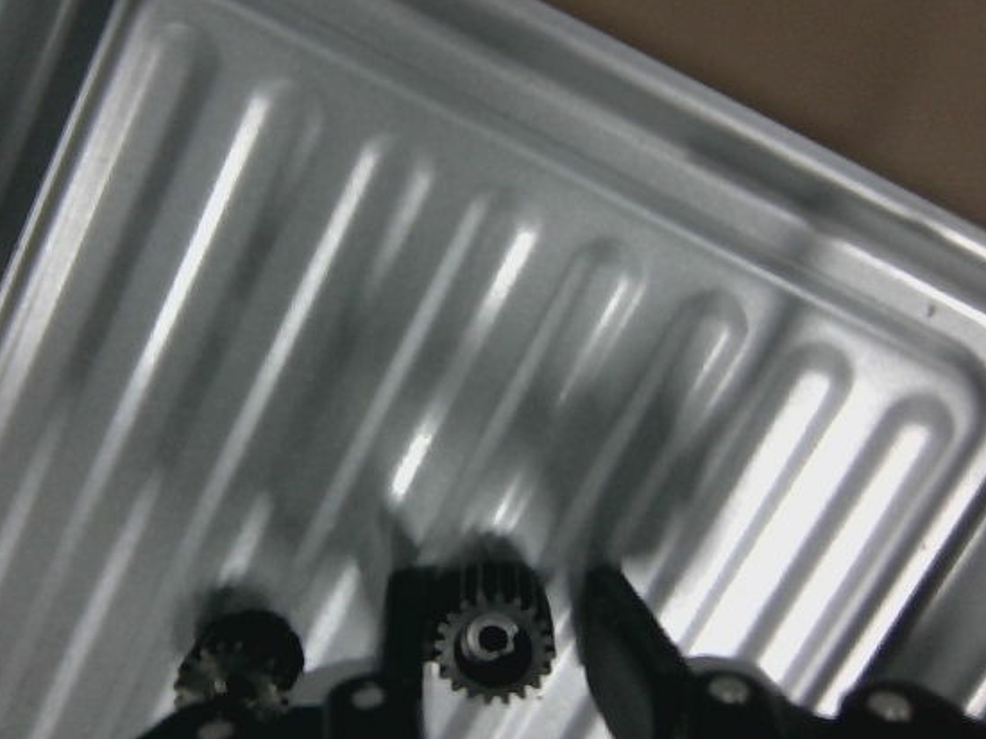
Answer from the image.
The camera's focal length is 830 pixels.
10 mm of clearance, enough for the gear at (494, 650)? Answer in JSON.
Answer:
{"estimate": false}
